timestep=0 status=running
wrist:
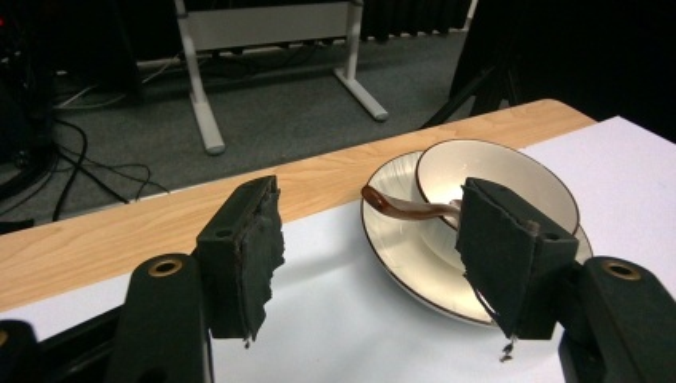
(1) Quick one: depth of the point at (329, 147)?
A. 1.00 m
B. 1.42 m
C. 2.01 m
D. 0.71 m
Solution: B
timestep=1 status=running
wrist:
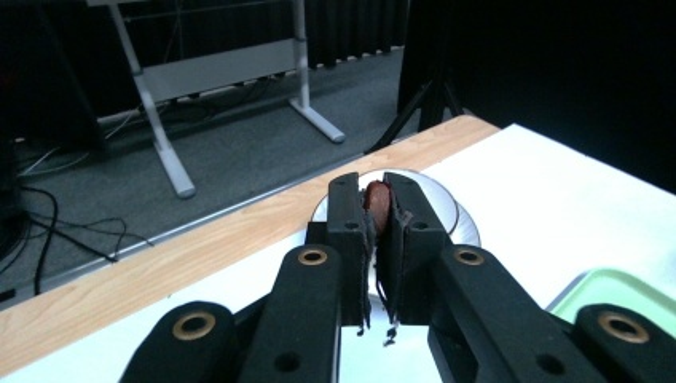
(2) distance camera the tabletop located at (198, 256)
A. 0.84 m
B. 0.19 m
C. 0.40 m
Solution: C
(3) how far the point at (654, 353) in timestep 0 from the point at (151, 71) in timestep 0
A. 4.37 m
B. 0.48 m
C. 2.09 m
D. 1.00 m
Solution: C
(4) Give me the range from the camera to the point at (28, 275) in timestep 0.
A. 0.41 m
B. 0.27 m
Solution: B
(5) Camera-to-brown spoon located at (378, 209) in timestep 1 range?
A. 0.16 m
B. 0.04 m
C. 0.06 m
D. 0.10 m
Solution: D
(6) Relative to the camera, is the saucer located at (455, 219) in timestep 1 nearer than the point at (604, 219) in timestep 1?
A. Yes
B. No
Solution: A
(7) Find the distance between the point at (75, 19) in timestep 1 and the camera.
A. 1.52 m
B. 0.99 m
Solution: A
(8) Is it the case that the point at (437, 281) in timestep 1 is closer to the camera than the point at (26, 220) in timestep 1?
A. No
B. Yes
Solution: B
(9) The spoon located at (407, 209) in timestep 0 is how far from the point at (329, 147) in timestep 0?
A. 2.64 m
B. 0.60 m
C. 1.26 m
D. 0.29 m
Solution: C
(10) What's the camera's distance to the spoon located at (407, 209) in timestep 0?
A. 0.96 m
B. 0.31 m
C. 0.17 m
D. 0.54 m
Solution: C
